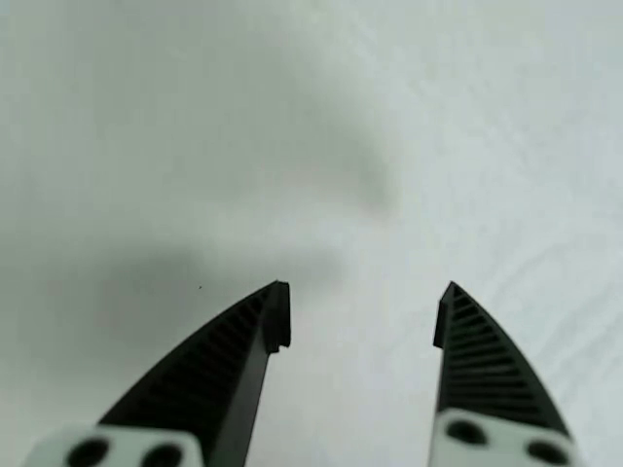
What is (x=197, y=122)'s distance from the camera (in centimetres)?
15.8

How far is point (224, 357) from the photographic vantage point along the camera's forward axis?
10.0cm

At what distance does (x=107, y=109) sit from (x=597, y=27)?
0.558 feet

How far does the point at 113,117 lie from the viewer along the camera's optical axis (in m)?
0.159

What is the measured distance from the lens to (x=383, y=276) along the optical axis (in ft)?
0.526

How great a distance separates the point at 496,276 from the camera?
15.7 centimetres

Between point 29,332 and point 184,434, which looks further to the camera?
point 29,332

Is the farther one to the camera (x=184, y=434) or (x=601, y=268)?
(x=601, y=268)

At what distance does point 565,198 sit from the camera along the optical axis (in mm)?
153

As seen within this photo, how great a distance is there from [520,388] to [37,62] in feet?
0.599

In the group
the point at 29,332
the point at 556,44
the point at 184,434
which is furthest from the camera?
the point at 29,332

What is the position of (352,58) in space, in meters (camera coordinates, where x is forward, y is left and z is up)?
(0.151, -0.014, 0.061)

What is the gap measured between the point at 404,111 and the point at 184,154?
0.080 meters

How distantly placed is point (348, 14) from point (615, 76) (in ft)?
0.301

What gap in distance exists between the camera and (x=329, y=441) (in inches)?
6.65

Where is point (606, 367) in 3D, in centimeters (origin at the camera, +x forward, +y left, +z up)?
(15.9, -10.7, -4.8)

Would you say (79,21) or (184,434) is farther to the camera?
(79,21)

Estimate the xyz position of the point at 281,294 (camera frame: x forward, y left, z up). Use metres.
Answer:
(0.131, 0.009, -0.018)

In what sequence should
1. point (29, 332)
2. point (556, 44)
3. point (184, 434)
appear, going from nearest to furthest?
point (184, 434)
point (556, 44)
point (29, 332)

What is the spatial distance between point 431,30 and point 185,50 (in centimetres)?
8.5

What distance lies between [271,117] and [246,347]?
86 millimetres

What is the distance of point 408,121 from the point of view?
15.3cm

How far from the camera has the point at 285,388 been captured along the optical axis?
0.550 ft
